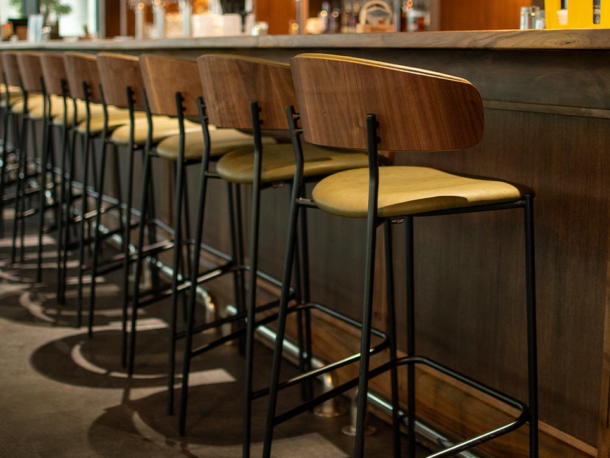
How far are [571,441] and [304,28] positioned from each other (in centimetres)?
309

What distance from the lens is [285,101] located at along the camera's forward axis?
6.02 ft

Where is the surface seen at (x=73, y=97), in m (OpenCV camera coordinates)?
(-0.86, -0.49, 3.08)

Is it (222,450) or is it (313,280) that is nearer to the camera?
(222,450)

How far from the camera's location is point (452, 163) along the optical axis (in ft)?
6.67

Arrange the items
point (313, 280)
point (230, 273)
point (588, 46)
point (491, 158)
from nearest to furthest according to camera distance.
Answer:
point (588, 46) < point (491, 158) < point (313, 280) < point (230, 273)

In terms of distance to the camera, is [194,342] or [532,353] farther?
[194,342]

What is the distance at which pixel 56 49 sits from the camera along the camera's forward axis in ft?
16.5

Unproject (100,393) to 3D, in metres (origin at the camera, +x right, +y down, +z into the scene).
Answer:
(-0.61, 0.49, 2.48)

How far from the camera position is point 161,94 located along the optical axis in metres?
2.27

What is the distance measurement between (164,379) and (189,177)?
1.15m

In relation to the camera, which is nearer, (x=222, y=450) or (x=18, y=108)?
(x=222, y=450)

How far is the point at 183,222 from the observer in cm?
364

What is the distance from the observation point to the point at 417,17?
350 centimetres

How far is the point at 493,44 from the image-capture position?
1.64 metres

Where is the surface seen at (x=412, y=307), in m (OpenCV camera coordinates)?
(0.24, 0.18, 1.88)

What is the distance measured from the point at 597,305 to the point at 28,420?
4.98ft

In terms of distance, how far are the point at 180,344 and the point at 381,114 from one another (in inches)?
68.1

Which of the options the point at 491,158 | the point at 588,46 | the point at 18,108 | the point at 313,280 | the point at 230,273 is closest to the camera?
the point at 588,46

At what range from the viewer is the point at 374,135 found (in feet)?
4.57

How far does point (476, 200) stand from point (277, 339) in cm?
51

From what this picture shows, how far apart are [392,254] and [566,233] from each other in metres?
0.53

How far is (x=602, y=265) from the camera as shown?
5.45 ft
